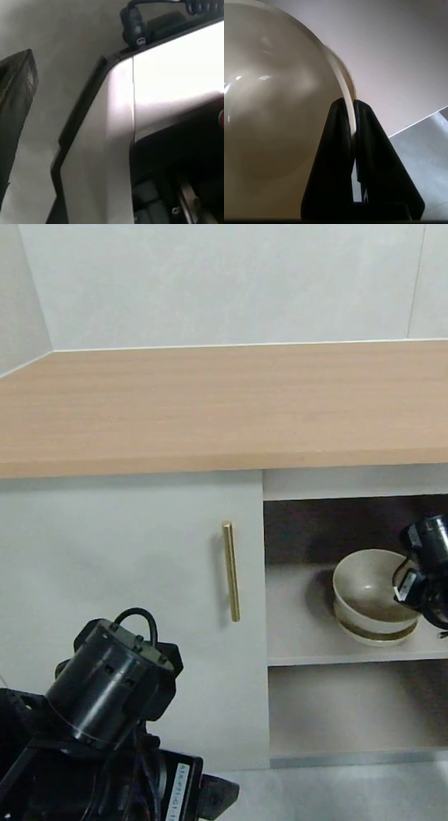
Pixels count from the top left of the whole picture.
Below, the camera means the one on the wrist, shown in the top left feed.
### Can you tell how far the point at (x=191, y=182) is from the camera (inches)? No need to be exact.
20 in

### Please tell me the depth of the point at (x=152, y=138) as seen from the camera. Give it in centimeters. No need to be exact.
46 cm

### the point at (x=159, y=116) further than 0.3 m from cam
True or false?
true

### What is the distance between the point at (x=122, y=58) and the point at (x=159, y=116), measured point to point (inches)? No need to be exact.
3 in

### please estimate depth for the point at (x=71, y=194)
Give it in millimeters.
478 mm

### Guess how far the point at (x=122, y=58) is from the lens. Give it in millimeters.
439 mm

